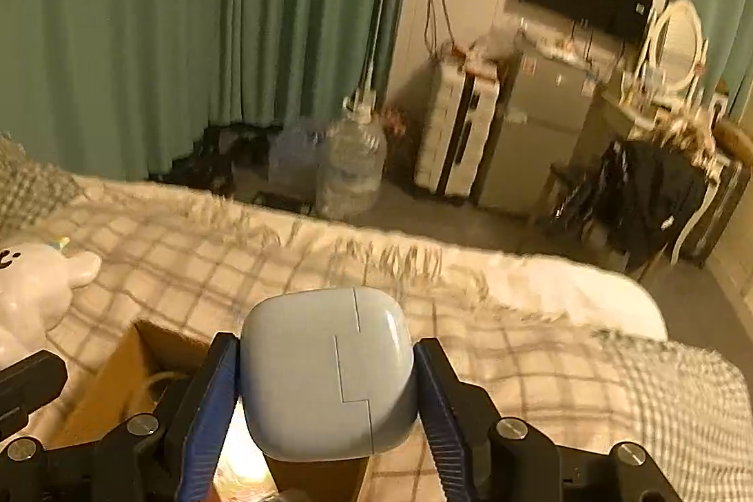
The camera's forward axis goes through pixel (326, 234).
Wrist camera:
position of the toy wrt camera, x right, y down, z forward, units centimetres?
(-10.5, 2.1, 11.5)
